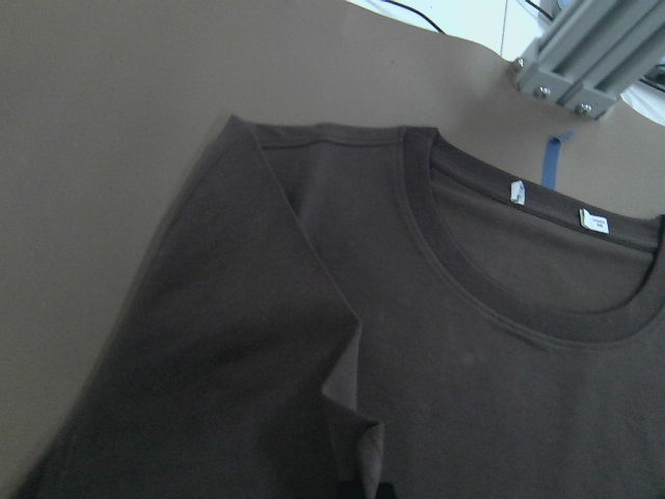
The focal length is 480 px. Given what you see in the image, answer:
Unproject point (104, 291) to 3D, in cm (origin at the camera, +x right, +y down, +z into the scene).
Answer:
(-10.6, 1.8, 22.4)

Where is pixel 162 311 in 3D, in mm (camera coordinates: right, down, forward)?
(-80, 28, 226)

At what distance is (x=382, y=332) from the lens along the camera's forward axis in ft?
0.81

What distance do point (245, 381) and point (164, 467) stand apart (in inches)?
1.88

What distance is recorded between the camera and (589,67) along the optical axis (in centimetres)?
30.8

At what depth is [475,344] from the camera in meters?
0.26

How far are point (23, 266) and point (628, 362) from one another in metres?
0.32

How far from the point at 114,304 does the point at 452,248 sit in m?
0.18

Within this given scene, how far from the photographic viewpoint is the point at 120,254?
9.14 inches

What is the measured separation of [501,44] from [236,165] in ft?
1.29

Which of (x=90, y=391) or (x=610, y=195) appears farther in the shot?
(x=610, y=195)

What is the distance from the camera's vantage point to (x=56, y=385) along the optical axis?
20.4 centimetres

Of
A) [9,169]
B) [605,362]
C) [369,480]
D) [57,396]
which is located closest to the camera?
[369,480]

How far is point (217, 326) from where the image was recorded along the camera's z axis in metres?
0.23

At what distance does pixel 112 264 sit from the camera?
22.9 centimetres

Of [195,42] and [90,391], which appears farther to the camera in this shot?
[195,42]

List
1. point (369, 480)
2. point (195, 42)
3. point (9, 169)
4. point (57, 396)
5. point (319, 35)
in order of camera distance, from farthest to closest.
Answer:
point (319, 35), point (195, 42), point (9, 169), point (57, 396), point (369, 480)

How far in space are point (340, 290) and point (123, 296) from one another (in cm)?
10.5

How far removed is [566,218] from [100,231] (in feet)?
0.89

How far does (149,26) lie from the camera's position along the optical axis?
0.29m

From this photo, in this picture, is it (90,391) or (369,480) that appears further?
(90,391)

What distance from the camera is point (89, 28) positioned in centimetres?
27.9

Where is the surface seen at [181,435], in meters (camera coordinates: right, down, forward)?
(-0.065, 0.078, 0.207)
